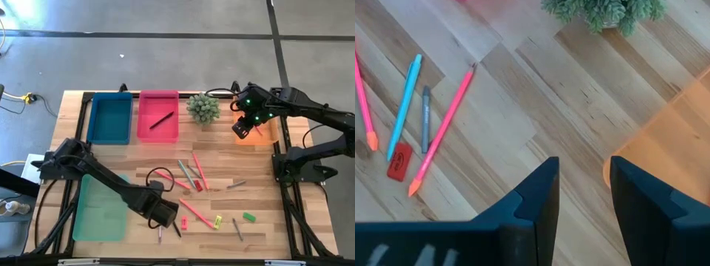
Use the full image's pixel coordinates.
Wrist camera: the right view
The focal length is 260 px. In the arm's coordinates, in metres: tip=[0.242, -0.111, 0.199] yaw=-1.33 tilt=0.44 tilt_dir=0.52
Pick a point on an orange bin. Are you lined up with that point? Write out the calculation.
Orange bin: pixel (686, 122)
Spot straight below the gripper: (593, 148)
Gap right in the picture ≈ 0.110 m
Gap up in the picture ≈ 0.033 m
Picture right, in the arm's axes = (cos(yaw), sin(yaw)) = (cos(-1.33), sin(-1.33)) = (0.238, -0.971)
Picture up, in the arm's axes = (-sin(yaw), cos(yaw)) = (0.971, 0.238)
Move = gap right × picture right + gap up × picture up = 0.110 × (0.238, -0.971) + 0.033 × (0.971, 0.238) = (0.058, -0.099) m
Target = tip + move = (0.242, -0.111) + (0.058, -0.099) = (0.300, -0.210) m
Length of the move = √(0.058² + (-0.099)²) = 0.115 m
Lined up (within 0.02 m)? 0.115 ≥ 0.02, so no
